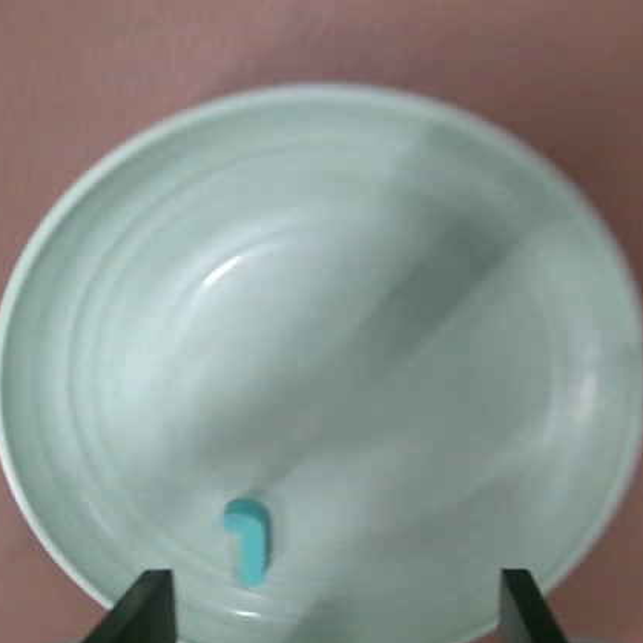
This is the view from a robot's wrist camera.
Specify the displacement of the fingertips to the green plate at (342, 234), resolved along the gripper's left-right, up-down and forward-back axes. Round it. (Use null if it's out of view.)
0 in right, then 4 in up, then 1 in forward
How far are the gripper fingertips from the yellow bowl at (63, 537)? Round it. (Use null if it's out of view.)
null
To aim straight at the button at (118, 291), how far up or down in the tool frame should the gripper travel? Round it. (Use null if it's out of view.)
null
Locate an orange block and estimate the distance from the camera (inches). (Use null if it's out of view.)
null
